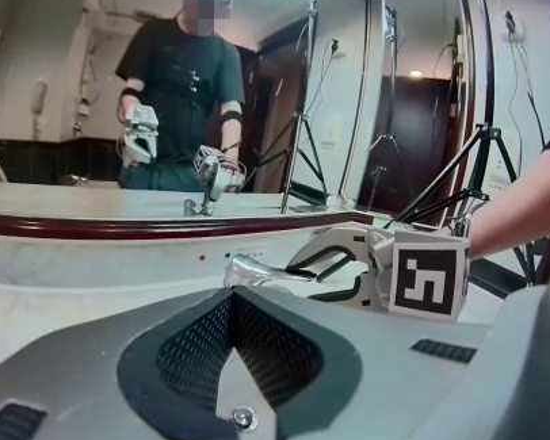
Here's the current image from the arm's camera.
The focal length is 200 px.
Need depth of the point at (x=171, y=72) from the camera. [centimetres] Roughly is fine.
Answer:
60 centimetres
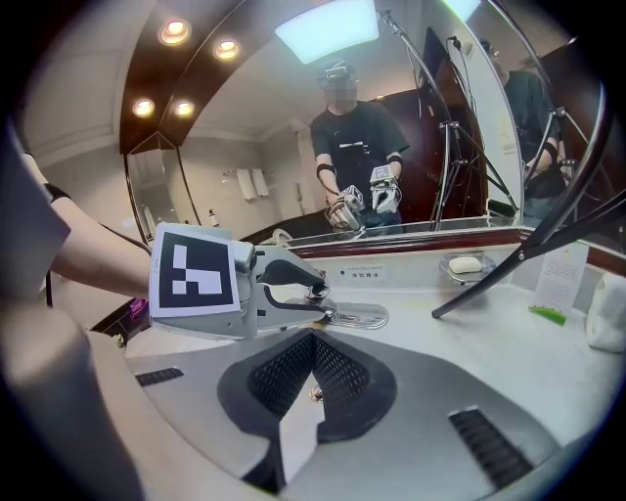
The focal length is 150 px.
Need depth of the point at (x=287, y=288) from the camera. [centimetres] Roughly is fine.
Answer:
48 centimetres
